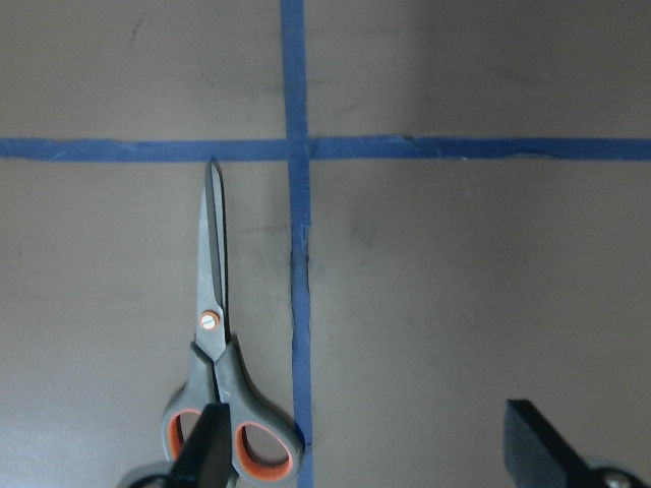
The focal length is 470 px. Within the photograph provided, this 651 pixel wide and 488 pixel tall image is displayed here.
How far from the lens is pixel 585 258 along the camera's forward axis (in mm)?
232

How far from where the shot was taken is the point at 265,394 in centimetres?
26.9

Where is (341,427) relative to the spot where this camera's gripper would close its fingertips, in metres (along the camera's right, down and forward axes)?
(-0.005, 0.049, 0.113)

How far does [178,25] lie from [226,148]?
56 millimetres

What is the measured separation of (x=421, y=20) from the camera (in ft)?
0.661

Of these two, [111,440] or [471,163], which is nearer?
[471,163]

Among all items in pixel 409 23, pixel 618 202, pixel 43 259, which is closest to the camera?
pixel 409 23

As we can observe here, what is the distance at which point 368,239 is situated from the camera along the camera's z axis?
23.4 centimetres

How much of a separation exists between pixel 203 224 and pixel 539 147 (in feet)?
0.538

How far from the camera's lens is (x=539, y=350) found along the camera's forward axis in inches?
9.84

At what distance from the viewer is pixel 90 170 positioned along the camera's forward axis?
0.753 ft

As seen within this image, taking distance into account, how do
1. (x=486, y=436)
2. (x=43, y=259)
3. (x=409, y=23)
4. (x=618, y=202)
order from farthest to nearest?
(x=486, y=436), (x=43, y=259), (x=618, y=202), (x=409, y=23)

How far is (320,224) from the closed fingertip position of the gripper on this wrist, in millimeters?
101

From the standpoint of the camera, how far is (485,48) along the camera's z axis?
204mm

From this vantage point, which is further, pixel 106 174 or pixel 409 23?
pixel 106 174

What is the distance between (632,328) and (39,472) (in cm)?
35.9

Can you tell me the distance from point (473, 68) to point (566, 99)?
0.144 feet

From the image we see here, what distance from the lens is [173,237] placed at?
23.9cm

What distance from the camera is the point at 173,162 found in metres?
0.226

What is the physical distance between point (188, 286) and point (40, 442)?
0.490ft

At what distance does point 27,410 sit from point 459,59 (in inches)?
12.08

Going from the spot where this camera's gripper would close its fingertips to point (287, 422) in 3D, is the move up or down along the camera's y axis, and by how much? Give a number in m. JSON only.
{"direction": "down", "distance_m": 0.046}

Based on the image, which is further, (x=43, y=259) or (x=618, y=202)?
(x=43, y=259)

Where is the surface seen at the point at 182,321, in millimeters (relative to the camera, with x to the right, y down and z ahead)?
(-80, 43, 255)

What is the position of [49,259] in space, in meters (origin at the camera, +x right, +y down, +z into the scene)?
(-0.147, 0.009, 0.247)

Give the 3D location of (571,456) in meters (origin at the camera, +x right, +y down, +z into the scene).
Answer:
(0.058, 0.051, 0.113)

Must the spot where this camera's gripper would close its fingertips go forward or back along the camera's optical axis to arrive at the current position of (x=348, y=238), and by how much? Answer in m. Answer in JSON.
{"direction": "forward", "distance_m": 0.074}
